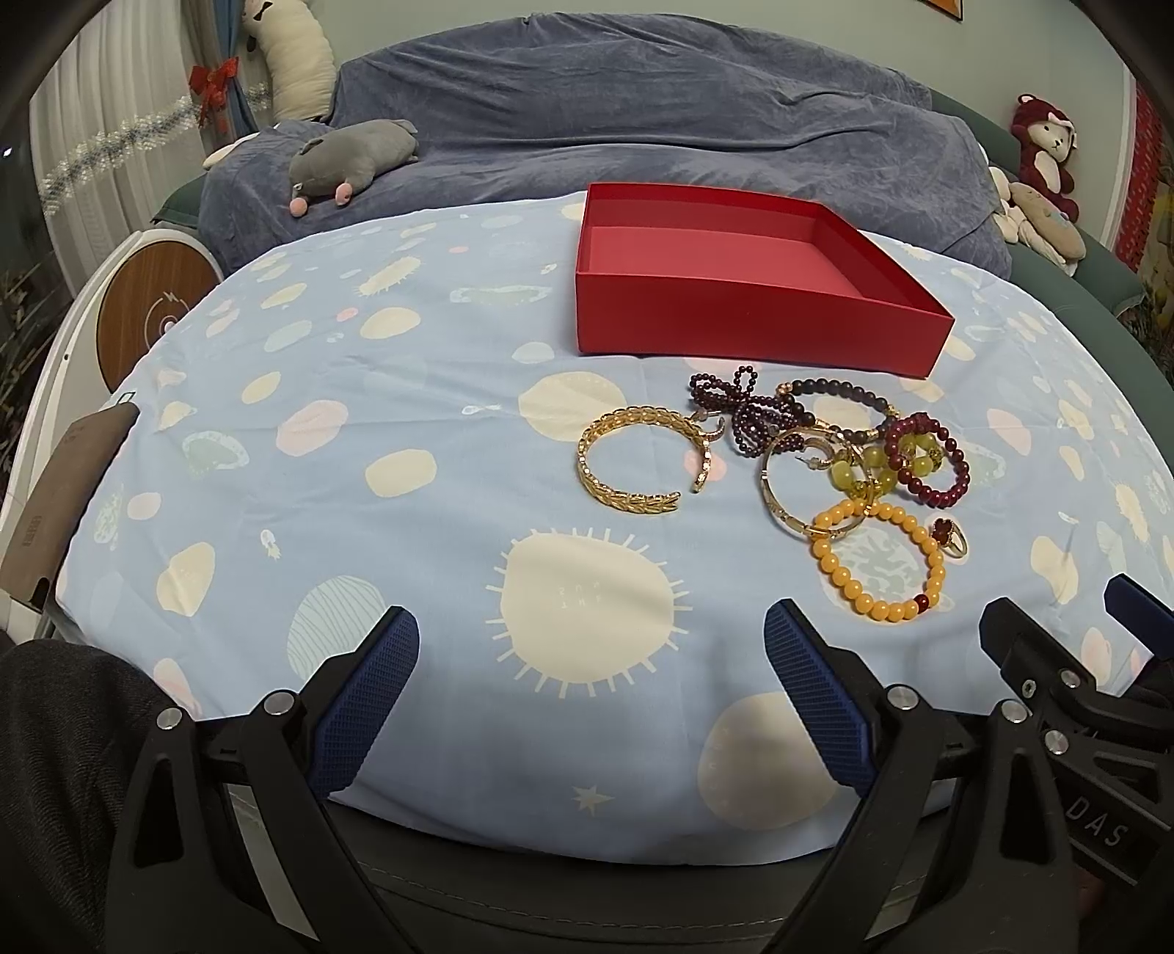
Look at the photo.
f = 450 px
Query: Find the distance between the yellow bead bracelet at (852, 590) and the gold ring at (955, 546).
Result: 68 millimetres
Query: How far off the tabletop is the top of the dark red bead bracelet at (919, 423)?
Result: 15 millimetres
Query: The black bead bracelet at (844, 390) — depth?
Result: 225 millimetres
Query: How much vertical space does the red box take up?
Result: 50 millimetres
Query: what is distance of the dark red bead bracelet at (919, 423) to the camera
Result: 192 millimetres
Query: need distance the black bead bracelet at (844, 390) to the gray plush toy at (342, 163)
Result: 1166 millimetres
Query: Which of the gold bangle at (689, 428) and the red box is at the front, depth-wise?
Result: the gold bangle
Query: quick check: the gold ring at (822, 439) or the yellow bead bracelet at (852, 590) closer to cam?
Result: the yellow bead bracelet
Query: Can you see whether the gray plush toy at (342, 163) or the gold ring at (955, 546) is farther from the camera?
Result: the gray plush toy
